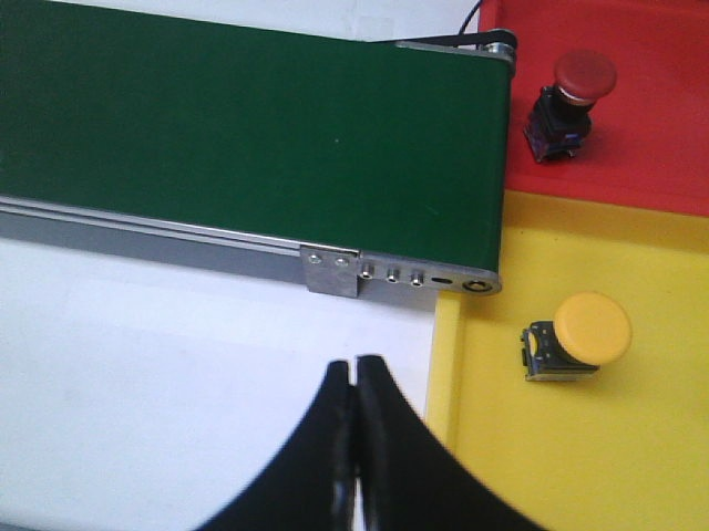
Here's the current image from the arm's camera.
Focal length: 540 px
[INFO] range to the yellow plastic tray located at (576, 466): 13 inches.
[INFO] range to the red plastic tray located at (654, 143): 16 inches.
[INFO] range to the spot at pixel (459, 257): 12 inches.
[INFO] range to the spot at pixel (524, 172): 16 inches.
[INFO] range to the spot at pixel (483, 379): 13 inches.
